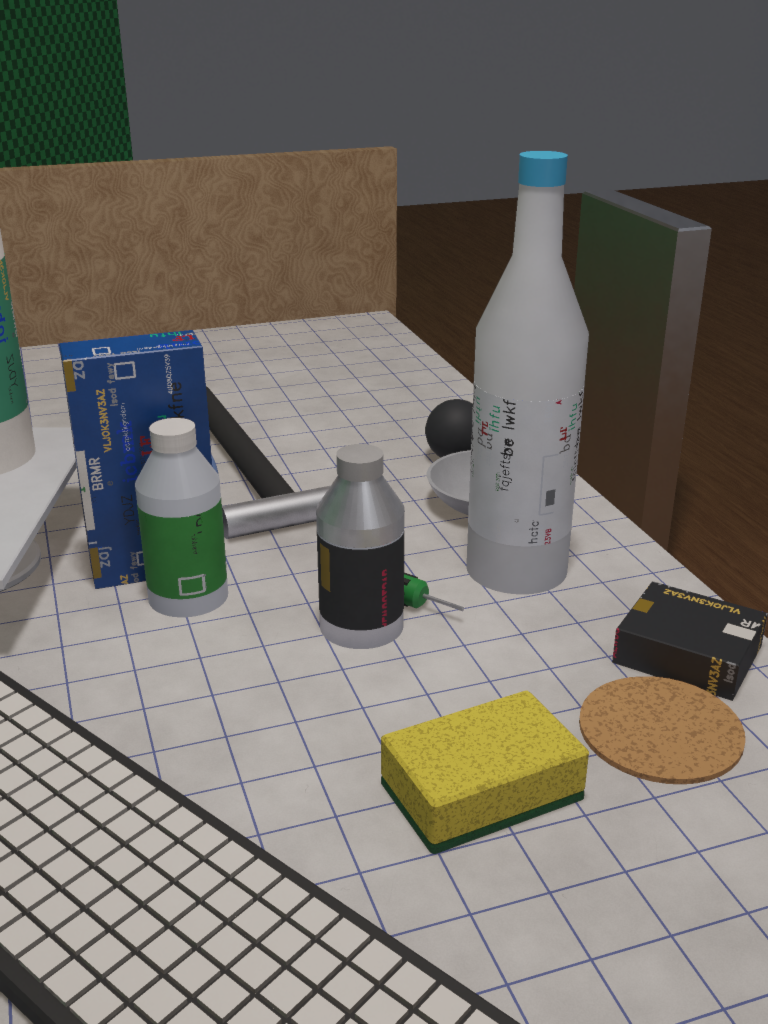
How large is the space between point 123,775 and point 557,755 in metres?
0.235

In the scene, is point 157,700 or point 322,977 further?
point 157,700

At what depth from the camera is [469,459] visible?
0.946m

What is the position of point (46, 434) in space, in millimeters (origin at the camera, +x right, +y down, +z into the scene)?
(-276, -63, 891)

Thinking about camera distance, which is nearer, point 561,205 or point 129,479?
point 561,205

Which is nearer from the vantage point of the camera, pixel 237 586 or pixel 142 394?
pixel 142 394

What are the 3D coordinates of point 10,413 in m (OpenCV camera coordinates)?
(-0.279, -0.074, 0.814)

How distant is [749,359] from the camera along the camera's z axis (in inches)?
133.66

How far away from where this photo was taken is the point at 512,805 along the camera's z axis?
22.61 inches

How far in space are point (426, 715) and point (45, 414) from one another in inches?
23.84

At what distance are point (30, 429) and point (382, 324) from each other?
23.71 inches

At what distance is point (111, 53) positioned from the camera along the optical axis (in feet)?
17.215

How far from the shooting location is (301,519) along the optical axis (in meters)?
0.874

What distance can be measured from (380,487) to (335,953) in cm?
29.7

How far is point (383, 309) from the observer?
1.405m

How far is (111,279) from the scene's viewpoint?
4.190 feet

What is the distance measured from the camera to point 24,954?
1.612 feet
